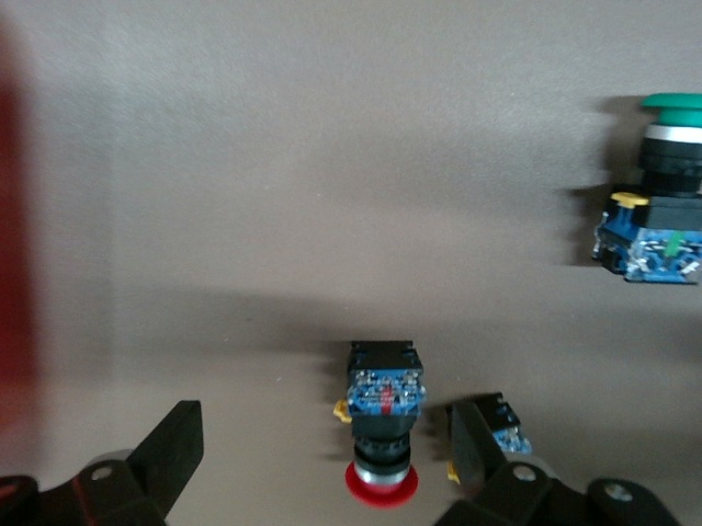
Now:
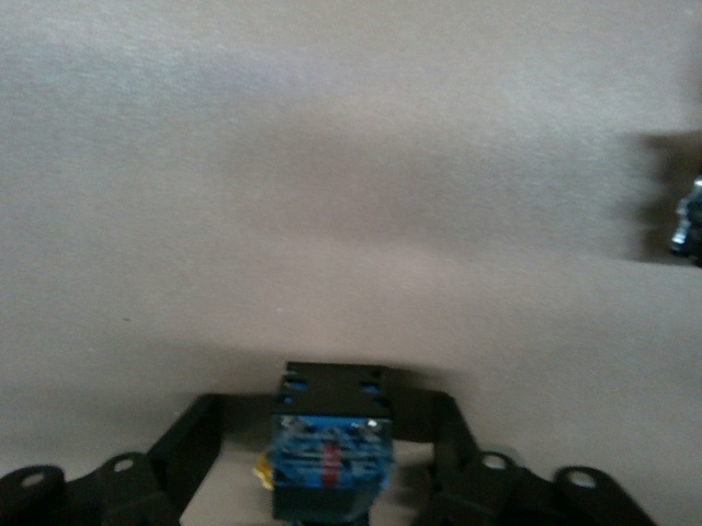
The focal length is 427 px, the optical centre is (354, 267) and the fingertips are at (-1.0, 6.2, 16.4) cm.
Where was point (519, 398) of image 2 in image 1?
[503, 357]
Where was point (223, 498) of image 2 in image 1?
[310, 437]
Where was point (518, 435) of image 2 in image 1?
[504, 383]
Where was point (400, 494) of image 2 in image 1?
[427, 429]
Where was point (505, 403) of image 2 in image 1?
[494, 361]
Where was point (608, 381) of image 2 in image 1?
[560, 344]
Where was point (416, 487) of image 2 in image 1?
[437, 424]
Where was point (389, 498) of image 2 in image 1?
[420, 431]
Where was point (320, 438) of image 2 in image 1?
[380, 383]
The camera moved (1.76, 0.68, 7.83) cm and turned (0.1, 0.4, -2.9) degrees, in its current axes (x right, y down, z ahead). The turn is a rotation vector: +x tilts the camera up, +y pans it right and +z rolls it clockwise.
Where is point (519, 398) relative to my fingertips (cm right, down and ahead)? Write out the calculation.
Match in image 1: (503, 357)
Lens distortion: small
Corrected for the turn = (503, 357) rotated by (-0.1, -0.4, 2.9) degrees = (495, 365)
Parallax in y = 365 - 398 = -33 px
Pixels from centre = 365 - 267 = 98 px
Depth = (focal length * move down - pixels from centre * move ahead) / parallax = (427 * 0.68 - 98 * 7.83) / (-33) = (290.36 - 767.34) / (-33) = -476.98 / (-33) = 14.5 cm
Right of the camera = (x - centre x) * depth / focal length = (519 - 354) * 14.5 / 427 = 5.6 cm
Down from the camera = (y - centre y) * depth / focal length = (398 - 267) * 14.5 / 427 = 4.4 cm
From the fingertips = (right, down, depth) - fingertips = (5.6, 4.4, 14.5) - (-1.0, 6.2, 16.4) = (6.6, -1.8, -1.9) cm
Would the fingertips close on that exact spot? no
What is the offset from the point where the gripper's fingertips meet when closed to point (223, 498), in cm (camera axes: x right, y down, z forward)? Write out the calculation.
Match in image 1: (310, 437)
Lens distortion: small
Corrected for the turn = (310, 437) rotated by (-0.1, -0.4, 2.9) degrees = (298, 435)
Parallax in x = 298 - 223 = 75 px
Pixels from centre = 298 - 354 = -56 px
Depth = (focal length * move right - pixels from centre * move ahead) / parallax = (427 * 1.76 - (-56) * 7.83) / 75 = (751.52 - (-438.48)) / 75 = 1190 / 75 = 15.9 cm
Right of the camera = (x - centre x) * depth / focal length = (223 - 354) * 15.9 / 427 = -4.9 cm
Down from the camera = (y - centre y) * depth / focal length = (498 - 267) * 15.9 / 427 = 8.6 cm
From the fingertips = (right, down, depth) - fingertips = (-4.9, 8.6, 15.9) - (-1.0, 6.2, 16.4) = (-3.9, 2.4, -0.5) cm
Would the fingertips close on that exact spot? no
